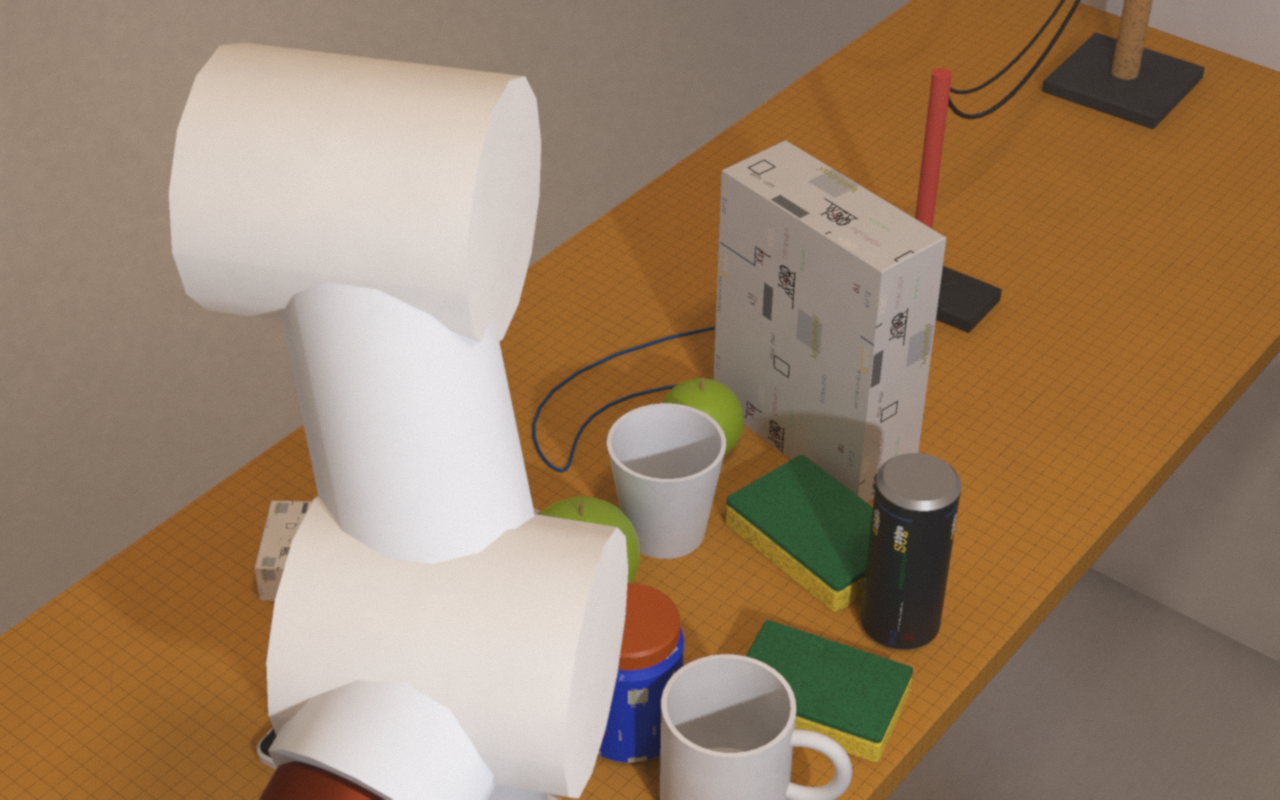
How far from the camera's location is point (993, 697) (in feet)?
7.194

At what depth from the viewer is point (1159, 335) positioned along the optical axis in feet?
5.057

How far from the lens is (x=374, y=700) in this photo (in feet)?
2.232

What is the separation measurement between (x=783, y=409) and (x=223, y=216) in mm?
764

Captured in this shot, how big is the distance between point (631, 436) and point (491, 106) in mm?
677

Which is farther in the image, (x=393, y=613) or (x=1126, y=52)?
(x=1126, y=52)

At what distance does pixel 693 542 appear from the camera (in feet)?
4.410

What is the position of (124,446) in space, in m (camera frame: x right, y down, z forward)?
(-0.665, 0.060, 2.510)

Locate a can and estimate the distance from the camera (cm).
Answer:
(909,550), 121.8 cm

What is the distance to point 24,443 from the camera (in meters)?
2.514

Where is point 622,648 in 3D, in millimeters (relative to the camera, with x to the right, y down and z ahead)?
(-10, 147, 1147)

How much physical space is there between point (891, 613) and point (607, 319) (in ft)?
1.328

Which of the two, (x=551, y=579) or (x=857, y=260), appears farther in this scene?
(x=857, y=260)

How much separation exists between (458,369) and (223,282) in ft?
0.300

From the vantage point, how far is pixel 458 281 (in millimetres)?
678

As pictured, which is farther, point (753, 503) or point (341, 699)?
point (753, 503)

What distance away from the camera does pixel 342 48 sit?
129.56 inches

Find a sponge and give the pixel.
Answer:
[807,528]

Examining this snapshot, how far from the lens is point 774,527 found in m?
1.333
